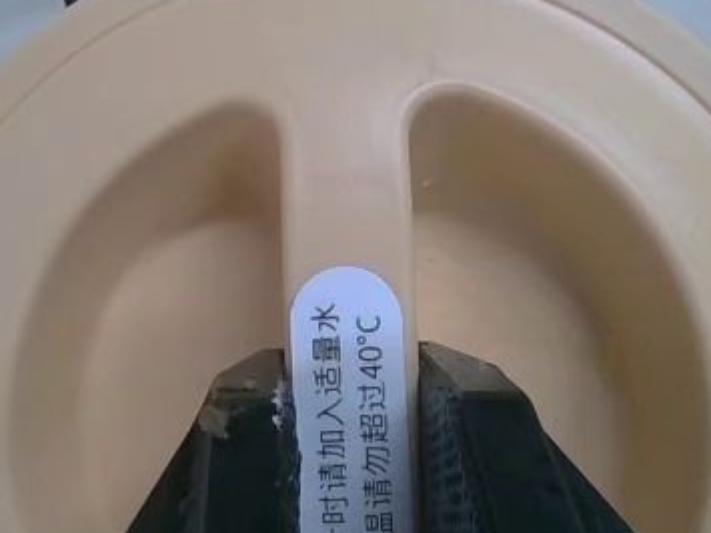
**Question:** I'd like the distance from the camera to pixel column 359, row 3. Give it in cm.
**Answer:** 11.2cm

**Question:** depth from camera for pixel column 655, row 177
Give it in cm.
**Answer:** 10.8cm

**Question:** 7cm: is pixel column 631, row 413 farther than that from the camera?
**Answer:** Yes

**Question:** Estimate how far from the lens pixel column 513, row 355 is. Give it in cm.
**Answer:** 11.9cm

